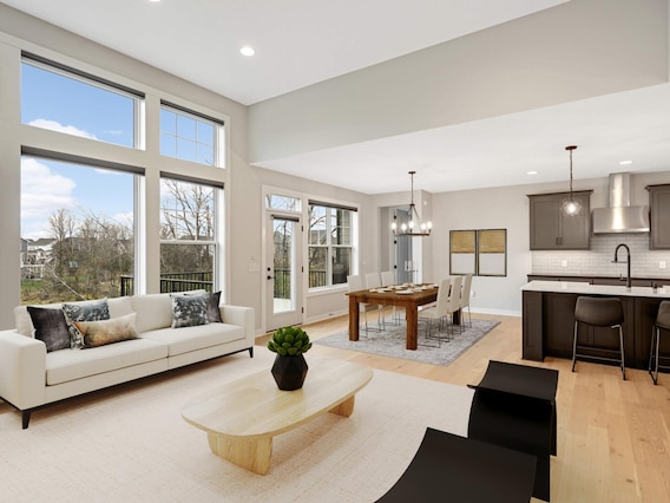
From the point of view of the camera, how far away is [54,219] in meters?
3.90

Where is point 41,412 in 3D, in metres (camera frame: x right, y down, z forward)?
(-2.34, 1.29, 3.07)

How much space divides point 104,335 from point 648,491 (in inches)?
162

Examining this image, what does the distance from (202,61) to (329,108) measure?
1.59 m

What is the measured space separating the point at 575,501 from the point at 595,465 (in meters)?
0.45

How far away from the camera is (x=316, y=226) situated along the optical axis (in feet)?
23.6

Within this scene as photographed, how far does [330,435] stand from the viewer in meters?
2.60

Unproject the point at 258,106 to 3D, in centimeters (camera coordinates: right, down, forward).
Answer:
(-114, -219, 565)

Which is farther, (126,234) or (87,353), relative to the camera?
(126,234)

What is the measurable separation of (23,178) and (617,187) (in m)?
8.08

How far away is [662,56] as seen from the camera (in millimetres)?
2917

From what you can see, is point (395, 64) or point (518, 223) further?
point (518, 223)

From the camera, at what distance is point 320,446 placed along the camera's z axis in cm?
245

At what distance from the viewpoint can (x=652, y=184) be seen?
19.3ft

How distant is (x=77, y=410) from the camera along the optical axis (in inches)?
122

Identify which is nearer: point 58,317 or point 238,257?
point 58,317

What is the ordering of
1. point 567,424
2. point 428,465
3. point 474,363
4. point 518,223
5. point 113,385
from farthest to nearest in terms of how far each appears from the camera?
1. point 518,223
2. point 474,363
3. point 113,385
4. point 567,424
5. point 428,465

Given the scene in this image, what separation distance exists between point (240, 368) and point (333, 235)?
403 cm

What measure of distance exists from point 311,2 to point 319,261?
4.62m

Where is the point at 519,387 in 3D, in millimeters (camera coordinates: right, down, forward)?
(1106, 813, 2173)

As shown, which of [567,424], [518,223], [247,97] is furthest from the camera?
[518,223]

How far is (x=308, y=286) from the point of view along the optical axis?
22.5 feet

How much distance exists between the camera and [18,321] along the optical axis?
10.5 ft
